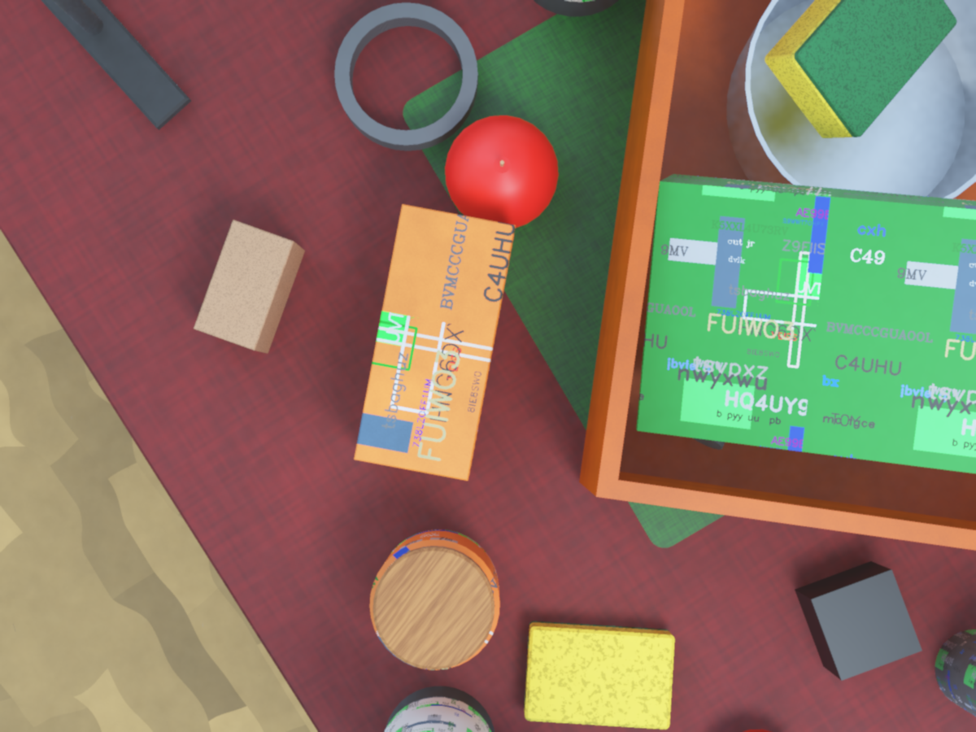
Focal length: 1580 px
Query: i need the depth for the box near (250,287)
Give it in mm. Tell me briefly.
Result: It's about 1013 mm away.
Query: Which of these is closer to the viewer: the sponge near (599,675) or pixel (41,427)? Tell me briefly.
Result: The sponge near (599,675), I think.
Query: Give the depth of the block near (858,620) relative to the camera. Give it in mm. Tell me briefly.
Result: It's 1015 mm away.
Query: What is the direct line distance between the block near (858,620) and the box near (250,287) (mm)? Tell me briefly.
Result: Roughly 446 mm.
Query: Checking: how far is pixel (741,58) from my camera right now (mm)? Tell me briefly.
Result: I'd estimate 1028 mm.
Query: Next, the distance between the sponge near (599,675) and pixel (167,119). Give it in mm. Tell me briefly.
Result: It's about 473 mm.
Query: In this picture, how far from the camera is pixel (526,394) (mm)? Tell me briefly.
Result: 1074 mm.
